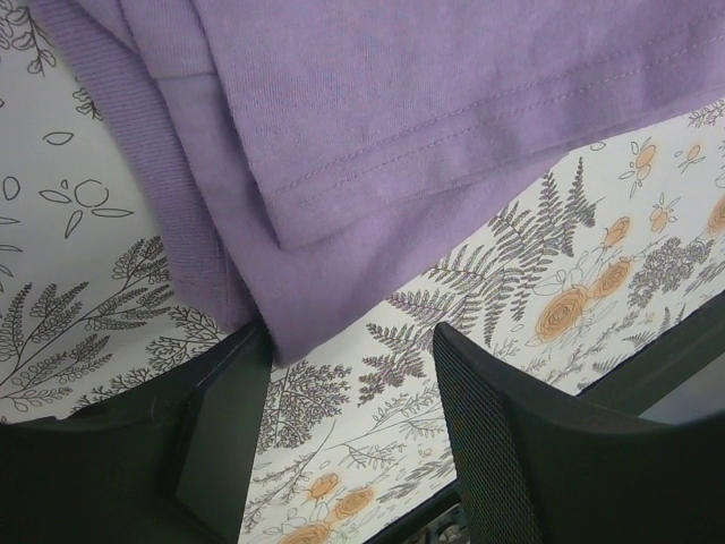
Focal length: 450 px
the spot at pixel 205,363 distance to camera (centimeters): 10.1
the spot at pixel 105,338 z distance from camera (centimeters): 14.5
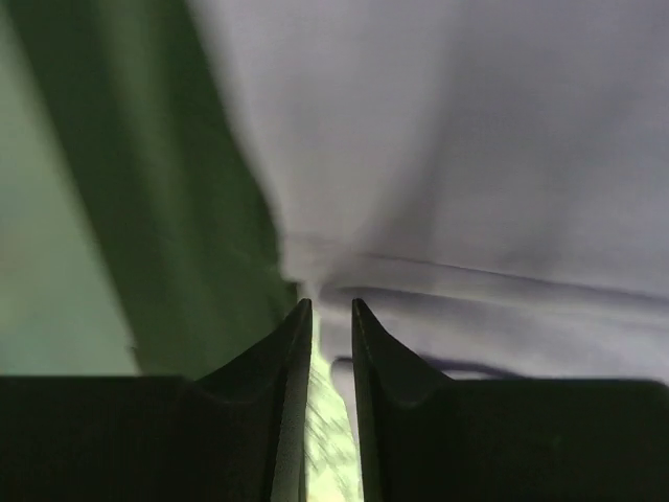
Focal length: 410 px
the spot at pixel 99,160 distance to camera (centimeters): 16.0
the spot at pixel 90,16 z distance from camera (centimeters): 12.4
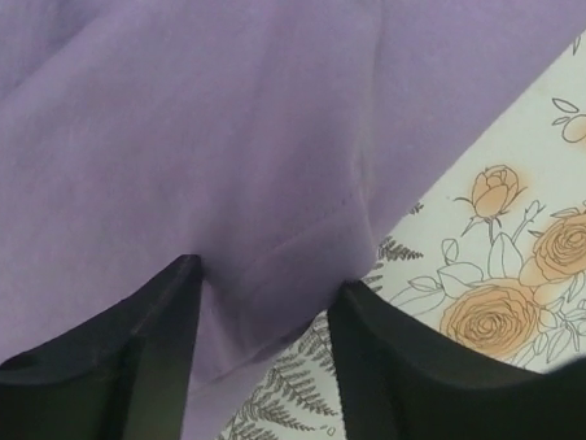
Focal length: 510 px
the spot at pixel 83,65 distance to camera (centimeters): 13.2
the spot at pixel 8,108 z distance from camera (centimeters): 13.6
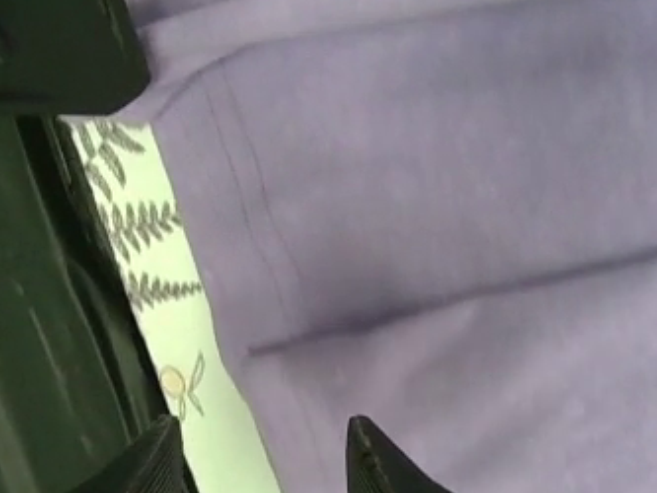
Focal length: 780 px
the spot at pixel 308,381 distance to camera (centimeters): 19.4
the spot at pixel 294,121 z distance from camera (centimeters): 17.8
